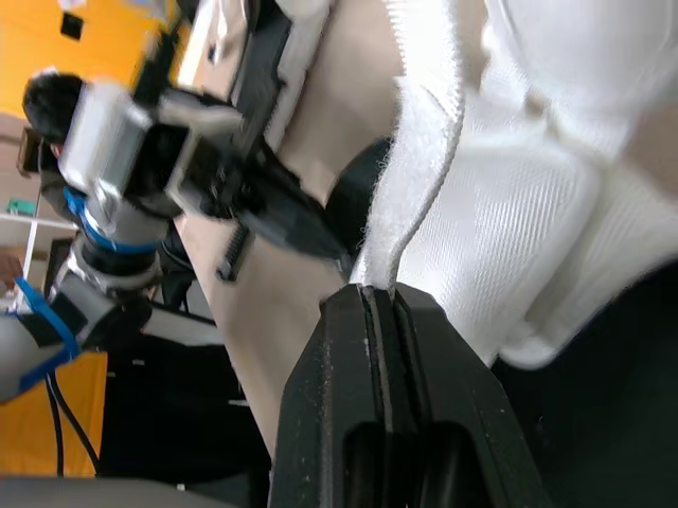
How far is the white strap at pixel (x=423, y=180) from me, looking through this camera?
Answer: 0.074 meters
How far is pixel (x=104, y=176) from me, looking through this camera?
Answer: 0.186 meters
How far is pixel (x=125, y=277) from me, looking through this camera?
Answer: 0.328 meters
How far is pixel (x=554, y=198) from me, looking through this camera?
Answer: 0.129 meters
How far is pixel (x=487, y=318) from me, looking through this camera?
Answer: 0.140 meters
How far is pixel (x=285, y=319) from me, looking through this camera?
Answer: 0.301 meters
